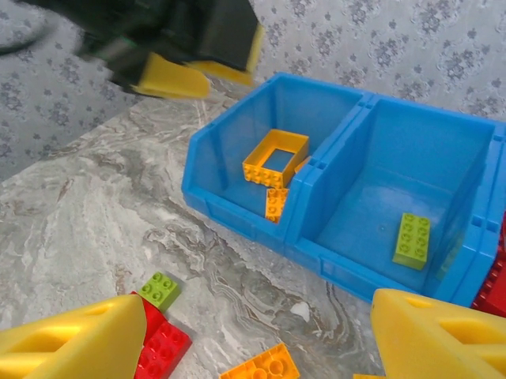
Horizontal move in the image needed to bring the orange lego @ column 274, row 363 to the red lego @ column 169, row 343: left.
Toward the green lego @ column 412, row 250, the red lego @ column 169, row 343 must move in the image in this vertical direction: up.
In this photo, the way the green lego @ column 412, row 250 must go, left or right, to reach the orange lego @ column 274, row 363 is left.
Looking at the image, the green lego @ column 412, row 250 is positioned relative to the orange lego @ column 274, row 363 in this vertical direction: up.
